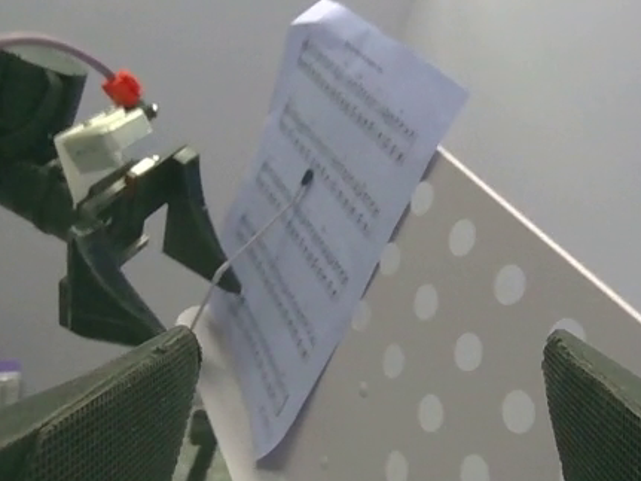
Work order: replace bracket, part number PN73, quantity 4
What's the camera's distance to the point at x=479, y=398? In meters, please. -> 0.325 metres
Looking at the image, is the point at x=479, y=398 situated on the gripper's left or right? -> right
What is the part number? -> The part number is PN73.
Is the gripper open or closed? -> The gripper at the bottom edge is open.
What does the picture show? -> A tilted view of a sheet of printed music resting on a grey surface with rows of pale round spots, with a dark robot gripper and a thin rod with a dark tip in front of it.
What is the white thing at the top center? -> A sheet of printed music
